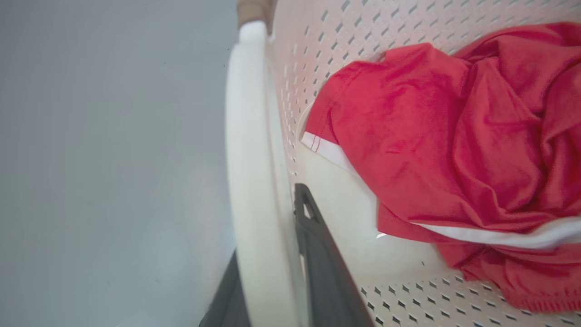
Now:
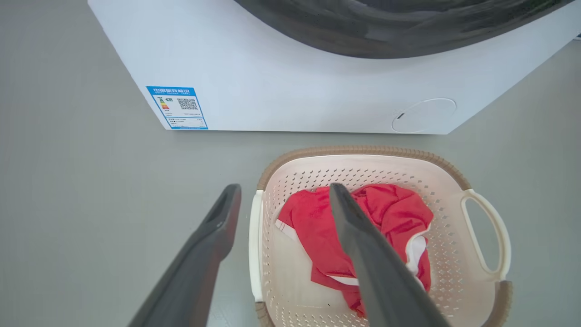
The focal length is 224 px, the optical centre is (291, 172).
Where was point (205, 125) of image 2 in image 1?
out of view
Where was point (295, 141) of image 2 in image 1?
out of view
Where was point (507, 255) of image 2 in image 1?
out of view
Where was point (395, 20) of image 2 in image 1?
out of view
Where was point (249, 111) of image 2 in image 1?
out of view
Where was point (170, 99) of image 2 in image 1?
out of view
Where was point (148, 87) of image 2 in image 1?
out of view
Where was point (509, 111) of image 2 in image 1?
out of view
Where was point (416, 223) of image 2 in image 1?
out of view
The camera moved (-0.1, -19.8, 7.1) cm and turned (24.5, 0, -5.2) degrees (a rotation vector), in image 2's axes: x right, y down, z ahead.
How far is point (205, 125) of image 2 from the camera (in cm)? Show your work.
Same point in image 1: out of view, so can't triangulate
Estimated depth ≈ 44.1 cm
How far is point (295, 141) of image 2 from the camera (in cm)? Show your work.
Same point in image 1: out of view, so can't triangulate
Estimated depth ≈ 49.4 cm
